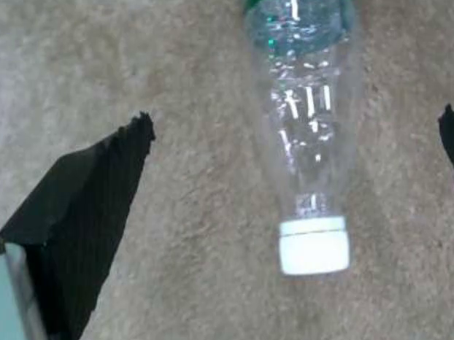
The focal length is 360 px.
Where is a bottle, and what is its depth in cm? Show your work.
Location: (301, 26)
Opposite edges: (252, 72), (359, 62)
Size in pixels = √((359 - 252)² + (72 - 62)²) = 107 px
Physical size ≈ 5.5 cm
Distance from the camera = focal length × physical size / size in pixels = 360 × 5.5 / 107 = 18.5 cm
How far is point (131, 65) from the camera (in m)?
0.22
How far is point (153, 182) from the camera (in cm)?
20.6
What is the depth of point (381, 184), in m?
0.21
